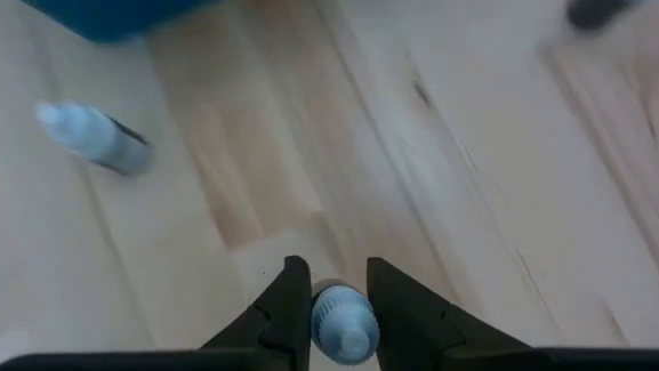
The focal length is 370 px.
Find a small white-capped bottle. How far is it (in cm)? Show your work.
Position in the image: (91, 135)
Edges: (81, 157), (102, 114)
Span in the image = sqrt((102 - 81)^2 + (157 - 114)^2) = 48 px
Real span ≈ 1.7 cm
Depth = focal length * real span / span in the image = 370 * 1.7 / 48 = 13.1 cm
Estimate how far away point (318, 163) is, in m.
0.157
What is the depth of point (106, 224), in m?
0.160
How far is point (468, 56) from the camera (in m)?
0.158
